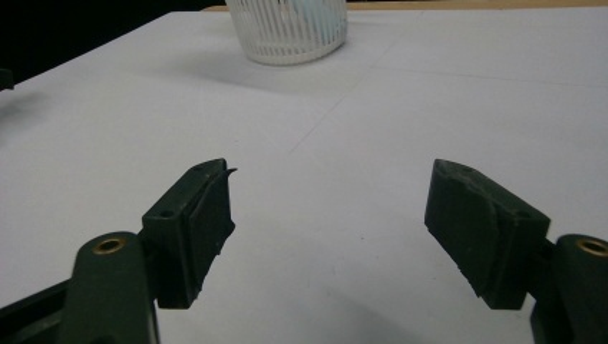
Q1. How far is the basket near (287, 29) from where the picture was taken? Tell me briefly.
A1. Maybe 0.294 metres.

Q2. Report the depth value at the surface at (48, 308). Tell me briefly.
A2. 0.062 metres or so.

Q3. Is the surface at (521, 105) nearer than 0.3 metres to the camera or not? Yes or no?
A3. yes

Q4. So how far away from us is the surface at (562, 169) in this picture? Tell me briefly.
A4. About 0.161 metres from the camera.

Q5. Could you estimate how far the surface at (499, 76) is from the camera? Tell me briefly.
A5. The camera is 0.235 metres from the surface at (499, 76).

